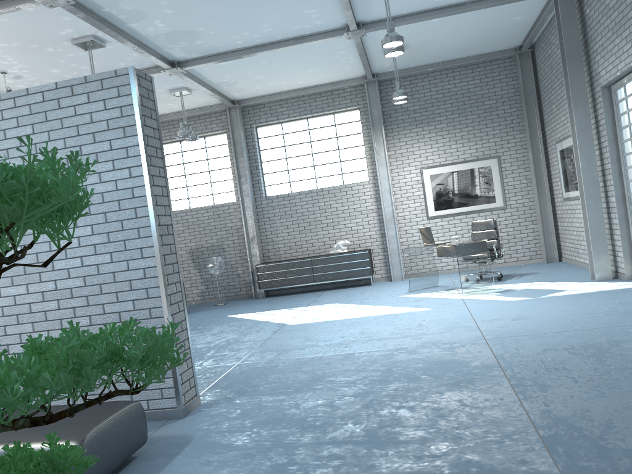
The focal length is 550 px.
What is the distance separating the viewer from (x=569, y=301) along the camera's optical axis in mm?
6133

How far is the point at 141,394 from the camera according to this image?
3.91 meters

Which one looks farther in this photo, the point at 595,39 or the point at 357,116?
the point at 357,116

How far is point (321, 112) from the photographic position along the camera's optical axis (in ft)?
35.9

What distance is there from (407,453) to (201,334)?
5.13 meters

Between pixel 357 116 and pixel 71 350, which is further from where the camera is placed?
pixel 357 116

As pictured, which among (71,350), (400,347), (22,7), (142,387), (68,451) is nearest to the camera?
(71,350)

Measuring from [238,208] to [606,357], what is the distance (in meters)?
8.43

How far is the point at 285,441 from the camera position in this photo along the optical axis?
3.16m

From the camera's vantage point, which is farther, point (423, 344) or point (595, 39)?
point (595, 39)

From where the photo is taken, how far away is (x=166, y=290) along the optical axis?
12.7 ft

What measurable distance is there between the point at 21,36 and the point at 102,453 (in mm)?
5734

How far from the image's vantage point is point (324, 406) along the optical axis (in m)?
3.68

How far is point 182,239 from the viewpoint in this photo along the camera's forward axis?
11.6m

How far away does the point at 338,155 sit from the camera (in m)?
11.1

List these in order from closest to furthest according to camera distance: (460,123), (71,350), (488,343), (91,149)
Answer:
(71,350), (91,149), (488,343), (460,123)

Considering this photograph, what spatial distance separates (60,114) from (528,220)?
8671 millimetres

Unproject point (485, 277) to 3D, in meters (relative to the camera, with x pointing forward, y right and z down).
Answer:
(7.75, 2.40, 0.57)

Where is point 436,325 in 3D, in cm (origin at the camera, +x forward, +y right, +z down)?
(584, 129, 94)

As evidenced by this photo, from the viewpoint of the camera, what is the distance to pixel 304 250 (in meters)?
11.1

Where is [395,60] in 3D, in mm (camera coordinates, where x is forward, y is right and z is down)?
(9079, 1326, -2933)

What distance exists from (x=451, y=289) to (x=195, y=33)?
17.0 feet

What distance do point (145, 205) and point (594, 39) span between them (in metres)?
6.11
